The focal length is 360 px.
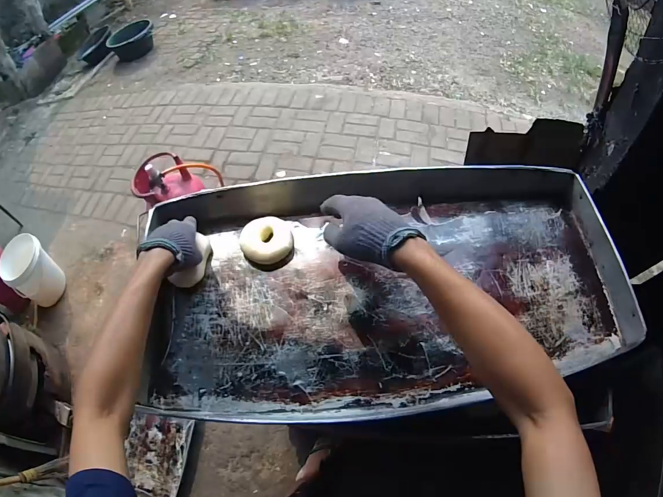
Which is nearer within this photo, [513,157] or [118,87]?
[513,157]

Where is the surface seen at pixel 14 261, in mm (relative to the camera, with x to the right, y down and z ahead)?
(-1666, 77, 1315)

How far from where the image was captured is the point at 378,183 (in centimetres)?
61.1

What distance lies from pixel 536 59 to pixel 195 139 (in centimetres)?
309.5

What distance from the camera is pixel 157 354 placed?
1.626 ft

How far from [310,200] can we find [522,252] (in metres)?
0.38

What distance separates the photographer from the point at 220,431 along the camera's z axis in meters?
1.28

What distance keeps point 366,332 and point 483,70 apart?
285.8 cm

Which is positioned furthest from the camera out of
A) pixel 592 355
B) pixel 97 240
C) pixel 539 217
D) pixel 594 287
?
pixel 97 240

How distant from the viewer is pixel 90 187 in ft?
6.71

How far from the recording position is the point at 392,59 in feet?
8.57

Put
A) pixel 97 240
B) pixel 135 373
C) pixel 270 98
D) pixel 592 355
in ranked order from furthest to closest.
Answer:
pixel 270 98, pixel 97 240, pixel 592 355, pixel 135 373

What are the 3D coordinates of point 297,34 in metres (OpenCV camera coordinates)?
(-0.320, -2.067, 2.976)

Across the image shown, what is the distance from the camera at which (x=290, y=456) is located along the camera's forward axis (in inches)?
48.56

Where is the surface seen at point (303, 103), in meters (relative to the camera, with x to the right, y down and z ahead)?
(-0.189, -0.996, 2.307)

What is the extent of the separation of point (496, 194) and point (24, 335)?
6.073 ft

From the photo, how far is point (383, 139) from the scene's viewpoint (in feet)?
6.77

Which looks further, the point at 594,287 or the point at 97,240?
the point at 97,240

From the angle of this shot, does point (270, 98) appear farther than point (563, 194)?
Yes

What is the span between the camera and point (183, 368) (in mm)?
487

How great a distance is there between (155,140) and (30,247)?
1.26 meters

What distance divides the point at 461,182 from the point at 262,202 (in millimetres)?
353

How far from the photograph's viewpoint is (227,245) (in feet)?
1.96
